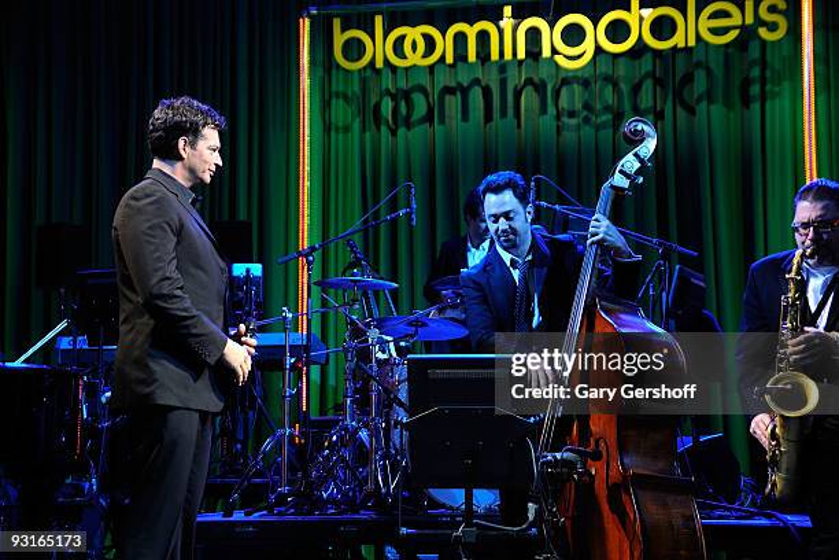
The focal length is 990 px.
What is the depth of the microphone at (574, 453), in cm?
361.1
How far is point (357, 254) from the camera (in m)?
6.480
